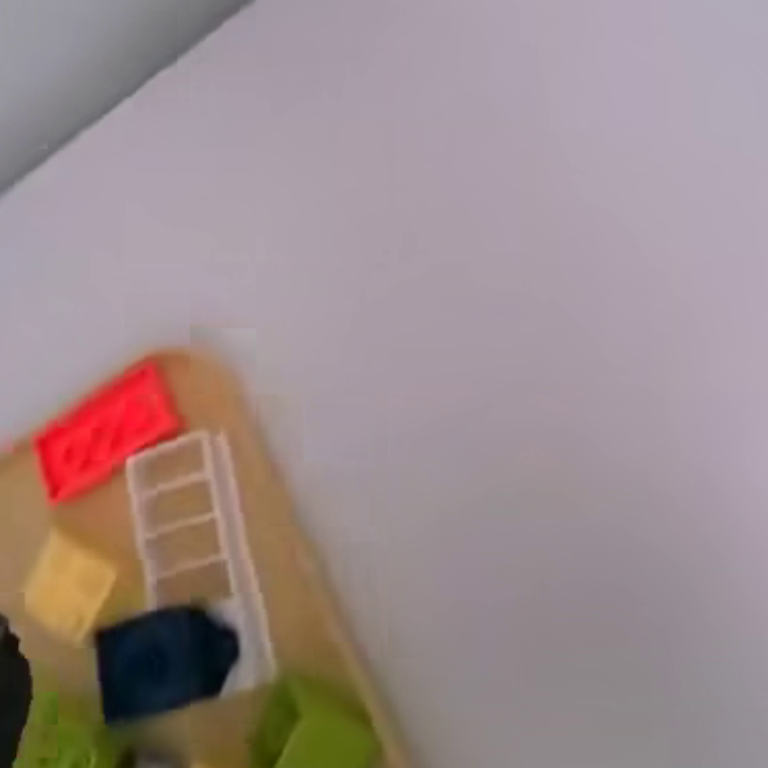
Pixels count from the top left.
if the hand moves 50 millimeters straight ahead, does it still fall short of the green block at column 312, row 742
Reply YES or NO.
YES

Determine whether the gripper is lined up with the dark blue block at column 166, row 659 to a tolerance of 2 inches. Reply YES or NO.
NO

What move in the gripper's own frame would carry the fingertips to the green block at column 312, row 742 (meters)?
left: 0.031 meters; down: 0.155 meters; forward: 0.114 meters

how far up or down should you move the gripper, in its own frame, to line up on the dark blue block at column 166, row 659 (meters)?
down: 0.130 meters

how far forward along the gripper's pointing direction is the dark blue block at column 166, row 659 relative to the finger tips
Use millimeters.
approx. 125 millimeters

